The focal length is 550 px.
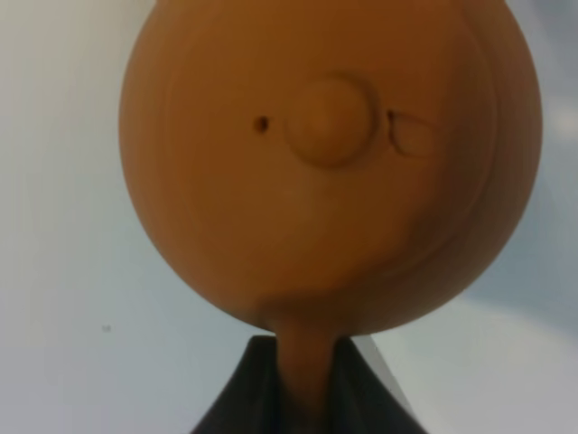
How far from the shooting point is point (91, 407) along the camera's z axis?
0.328m

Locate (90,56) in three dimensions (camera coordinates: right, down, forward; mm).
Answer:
(-109, -87, 307)

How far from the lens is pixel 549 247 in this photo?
0.644 ft

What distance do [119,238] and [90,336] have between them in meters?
0.063

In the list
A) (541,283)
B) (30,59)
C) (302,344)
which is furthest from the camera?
(30,59)

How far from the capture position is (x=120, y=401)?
32.9 centimetres

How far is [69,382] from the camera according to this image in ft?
1.059

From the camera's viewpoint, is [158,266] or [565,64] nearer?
[565,64]

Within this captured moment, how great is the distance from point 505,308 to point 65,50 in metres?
0.258

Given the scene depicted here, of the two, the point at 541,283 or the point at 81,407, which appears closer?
the point at 541,283

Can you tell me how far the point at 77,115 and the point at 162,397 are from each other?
17.0cm

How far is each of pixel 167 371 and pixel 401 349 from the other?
0.137 metres

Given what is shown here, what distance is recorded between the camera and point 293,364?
9.7 centimetres

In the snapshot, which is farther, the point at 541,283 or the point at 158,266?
the point at 158,266

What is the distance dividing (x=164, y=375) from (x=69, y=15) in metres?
0.210

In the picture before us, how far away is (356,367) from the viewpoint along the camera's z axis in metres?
0.088

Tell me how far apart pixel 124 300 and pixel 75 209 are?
0.189 feet

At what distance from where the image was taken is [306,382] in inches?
3.78

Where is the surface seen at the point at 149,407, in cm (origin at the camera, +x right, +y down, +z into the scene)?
(-8.3, 11.5, 33.1)

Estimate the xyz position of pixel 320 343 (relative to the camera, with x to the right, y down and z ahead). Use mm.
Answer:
(6, 23, 97)

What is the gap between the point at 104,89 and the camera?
0.305 meters

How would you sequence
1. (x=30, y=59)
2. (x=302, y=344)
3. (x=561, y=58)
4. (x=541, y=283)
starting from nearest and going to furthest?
(x=302, y=344), (x=561, y=58), (x=541, y=283), (x=30, y=59)

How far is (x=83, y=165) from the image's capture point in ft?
0.978
